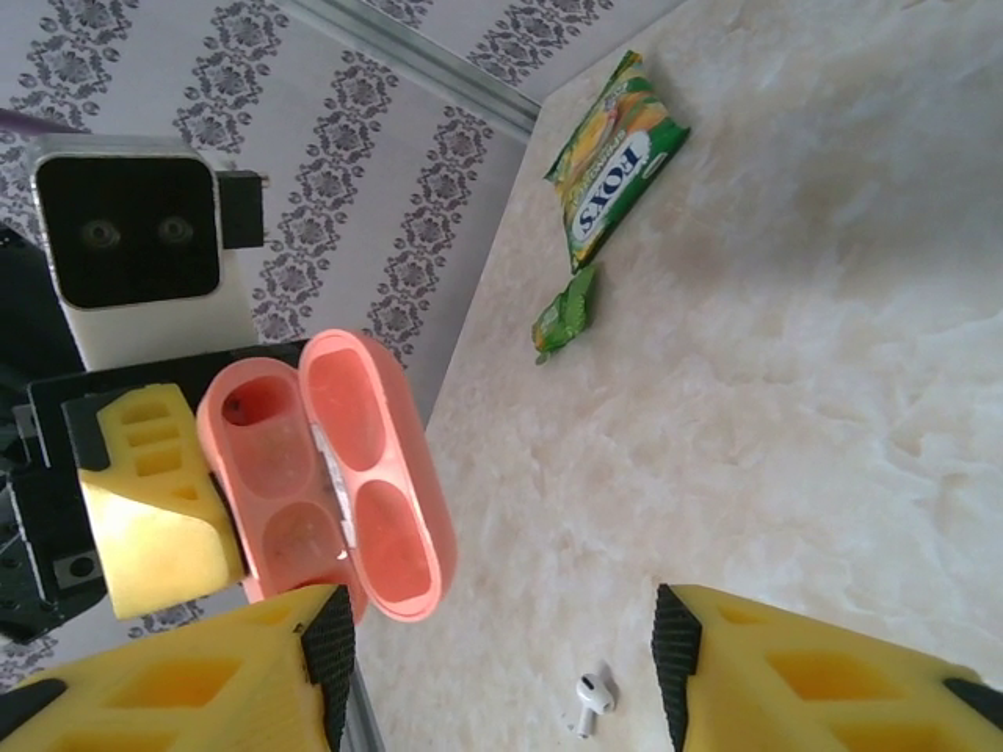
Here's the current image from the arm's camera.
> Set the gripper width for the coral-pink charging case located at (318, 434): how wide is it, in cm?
4.0
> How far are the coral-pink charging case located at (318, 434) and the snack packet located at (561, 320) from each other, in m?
0.369
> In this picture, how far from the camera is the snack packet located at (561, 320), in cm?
48.1
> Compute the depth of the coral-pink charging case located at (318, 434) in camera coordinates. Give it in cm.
12.7
